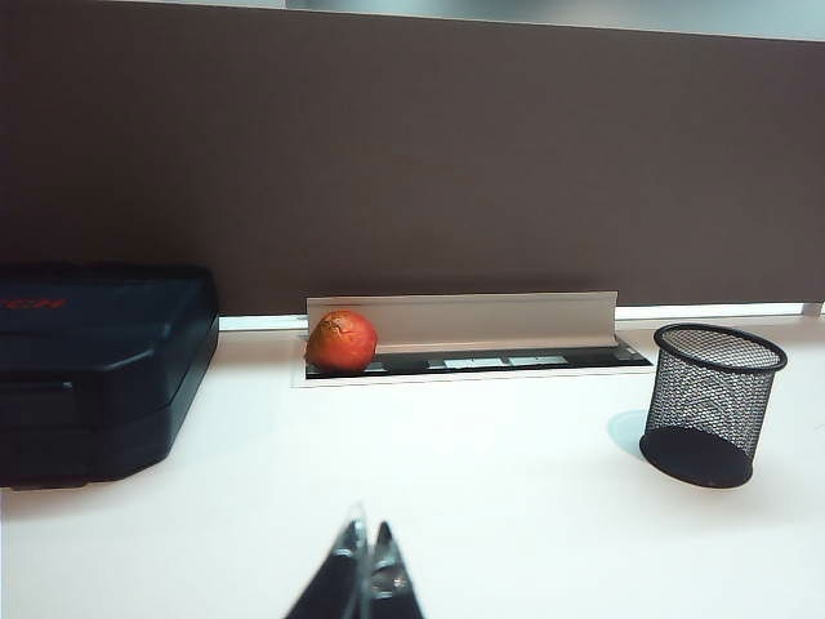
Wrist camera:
The side of the gripper that the black basket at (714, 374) is on is the right.
The black basket has a depth from the camera of 16.1 in.
